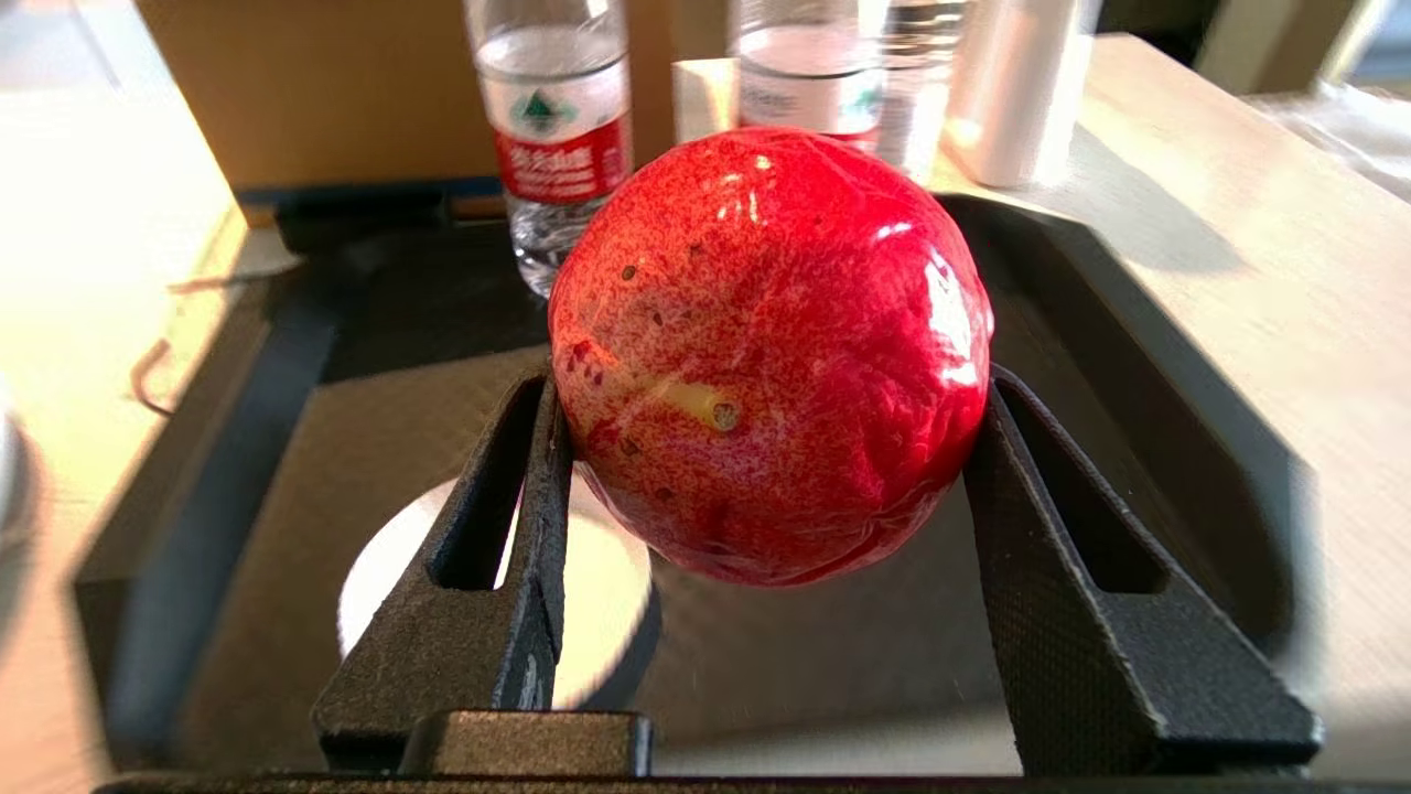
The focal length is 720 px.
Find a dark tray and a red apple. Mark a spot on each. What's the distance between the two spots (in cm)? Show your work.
Dark tray: pixel (219, 462), depth ~ 28.0 cm
Red apple: pixel (771, 354), depth ~ 8.5 cm
Gap in the image plane ~ 20.2 cm
Depth gap = 28.0 - 8.5 = 19.5 cm
Straight-line distance = sqrt(gap in the image plane**2 + depth gap**2) = sqrt(20.2**2 + 19.5**2) = 28.1 cm
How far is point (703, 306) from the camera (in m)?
0.09
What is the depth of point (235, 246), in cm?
43.4
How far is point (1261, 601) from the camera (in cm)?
24.1
